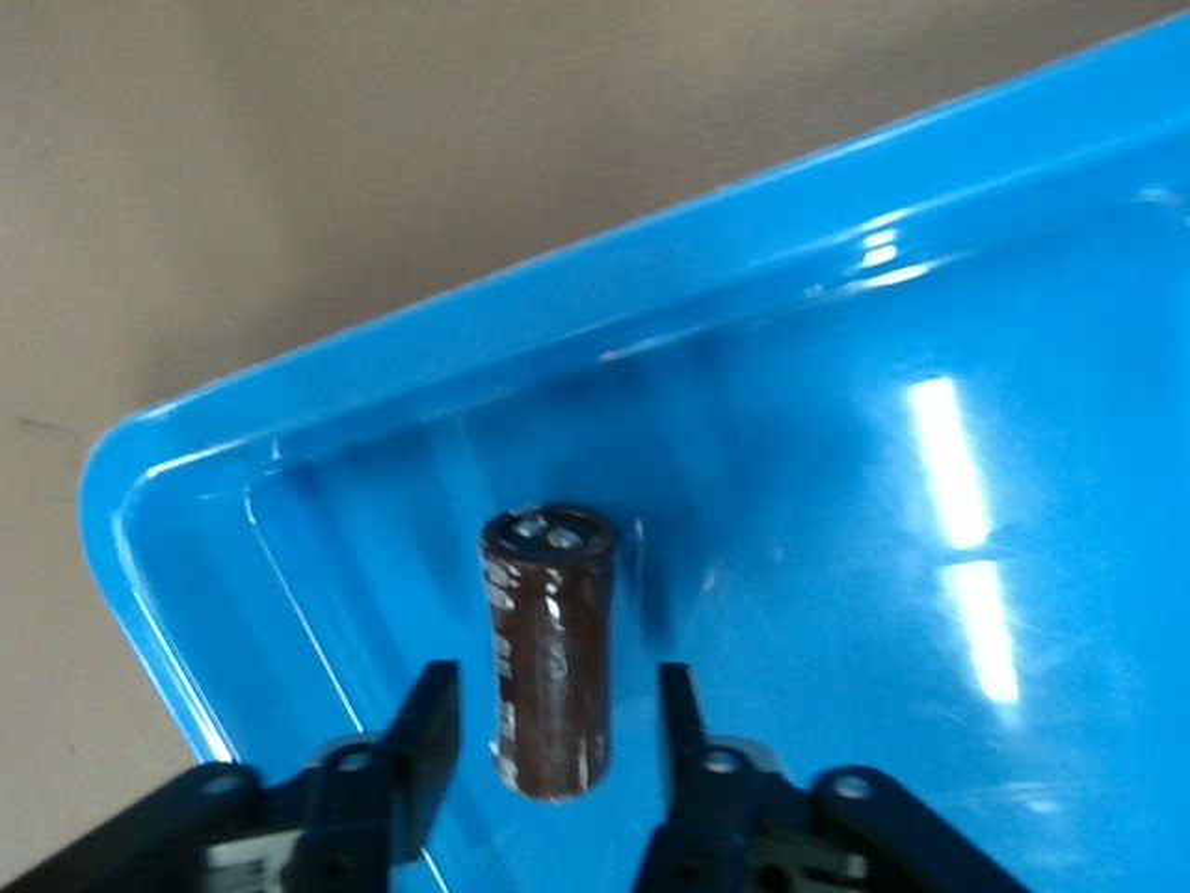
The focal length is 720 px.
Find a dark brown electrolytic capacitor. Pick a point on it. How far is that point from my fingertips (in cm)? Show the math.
Where the fingertips would meet: pixel (555, 727), depth ≈ 16.4 cm
Dark brown electrolytic capacitor: pixel (551, 652), depth ≈ 15.0 cm
Forward = object depth - fingertip depth = 15.0 - 16.4 = -1.4 cm
Right of the fingertips ≈ 0.0 cm
Down from the fingertips ≈ -2.1 cm
Total distance = √(forward² + right² + down²) = √((-1.4)² + 0.0² + (-2.1)²) = 2.5 cm
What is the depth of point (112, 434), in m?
0.148
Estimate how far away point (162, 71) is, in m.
0.154
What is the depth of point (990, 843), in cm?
17.0
